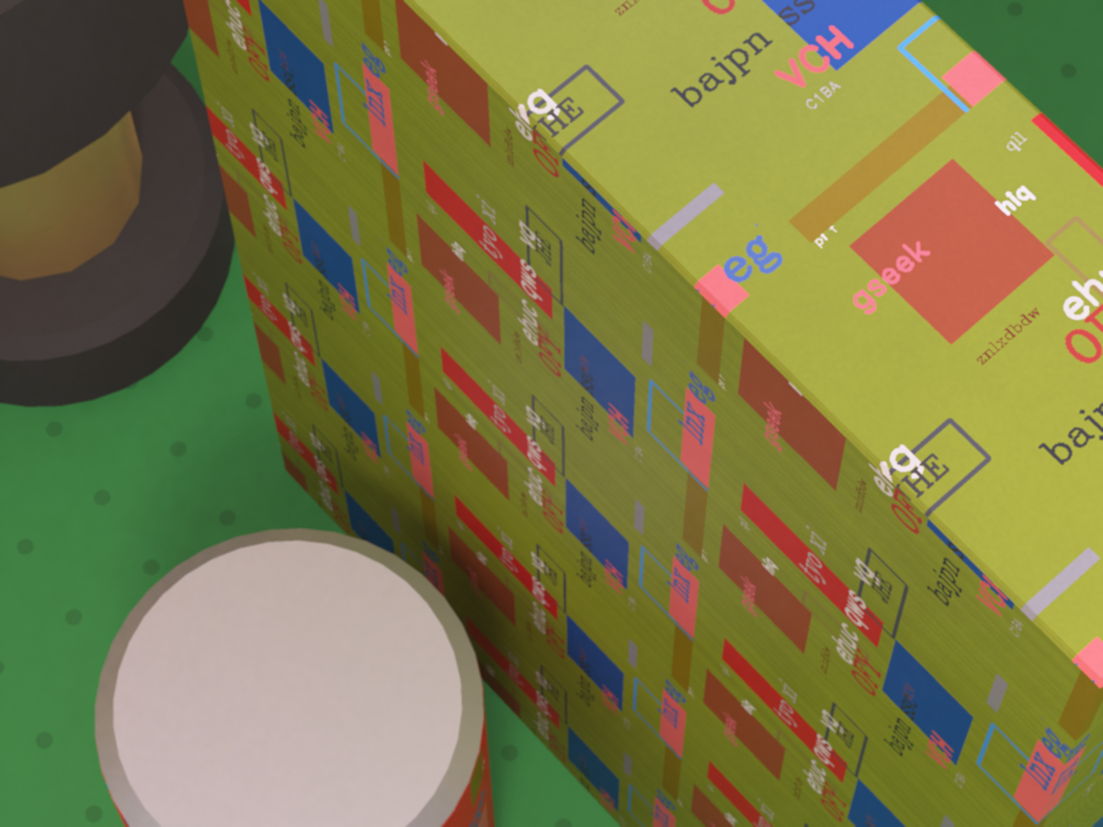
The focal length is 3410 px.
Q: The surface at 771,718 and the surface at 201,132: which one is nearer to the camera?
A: the surface at 771,718
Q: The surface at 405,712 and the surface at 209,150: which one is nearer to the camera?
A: the surface at 405,712
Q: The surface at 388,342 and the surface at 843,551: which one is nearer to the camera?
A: the surface at 843,551
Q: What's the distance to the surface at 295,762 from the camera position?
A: 641 mm
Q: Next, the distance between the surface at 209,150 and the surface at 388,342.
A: 166 mm
